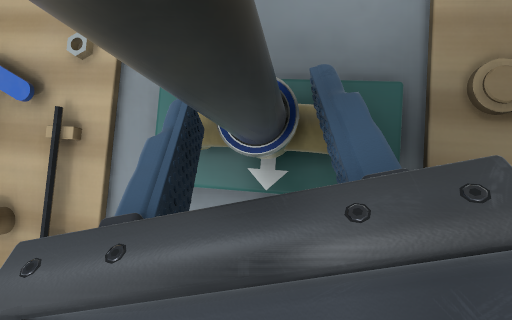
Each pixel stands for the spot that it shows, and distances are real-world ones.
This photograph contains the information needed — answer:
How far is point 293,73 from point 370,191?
189 mm

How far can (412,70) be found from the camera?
0.736 feet

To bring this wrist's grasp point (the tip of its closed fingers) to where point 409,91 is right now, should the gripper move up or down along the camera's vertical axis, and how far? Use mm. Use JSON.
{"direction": "up", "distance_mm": 20}

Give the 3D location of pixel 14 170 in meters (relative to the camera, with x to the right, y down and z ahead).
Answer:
(-0.199, 0.009, 0.259)

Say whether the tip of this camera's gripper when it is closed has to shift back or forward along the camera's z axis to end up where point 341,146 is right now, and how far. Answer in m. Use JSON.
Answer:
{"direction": "back", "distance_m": 0.055}

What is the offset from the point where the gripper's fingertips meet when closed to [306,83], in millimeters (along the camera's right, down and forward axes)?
(35, -23, 63)

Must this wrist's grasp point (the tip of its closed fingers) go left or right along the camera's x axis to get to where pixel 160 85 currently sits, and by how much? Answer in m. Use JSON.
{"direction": "left", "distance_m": 0.018}

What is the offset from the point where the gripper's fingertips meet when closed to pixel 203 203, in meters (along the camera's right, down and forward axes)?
(-0.039, 0.062, 0.091)

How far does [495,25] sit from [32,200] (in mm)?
364

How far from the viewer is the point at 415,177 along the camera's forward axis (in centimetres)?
6.2

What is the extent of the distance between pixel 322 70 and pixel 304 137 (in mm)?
43

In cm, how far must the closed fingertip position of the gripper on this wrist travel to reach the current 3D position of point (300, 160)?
7.4

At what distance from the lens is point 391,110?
0.203 metres

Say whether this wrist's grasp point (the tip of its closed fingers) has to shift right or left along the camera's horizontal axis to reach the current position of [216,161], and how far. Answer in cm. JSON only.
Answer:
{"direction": "left", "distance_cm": 2.6}

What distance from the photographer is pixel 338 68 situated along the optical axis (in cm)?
23.3

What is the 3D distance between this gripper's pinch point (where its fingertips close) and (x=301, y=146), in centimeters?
4.0

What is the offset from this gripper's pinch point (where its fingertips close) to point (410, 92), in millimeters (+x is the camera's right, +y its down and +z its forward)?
(111, -19, 73)

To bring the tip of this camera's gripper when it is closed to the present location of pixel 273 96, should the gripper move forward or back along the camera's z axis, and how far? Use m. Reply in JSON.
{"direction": "back", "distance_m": 0.047}

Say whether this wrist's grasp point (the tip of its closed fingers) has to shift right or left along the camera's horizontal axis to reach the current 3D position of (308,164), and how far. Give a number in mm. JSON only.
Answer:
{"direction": "right", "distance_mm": 36}

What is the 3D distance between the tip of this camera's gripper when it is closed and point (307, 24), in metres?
0.122
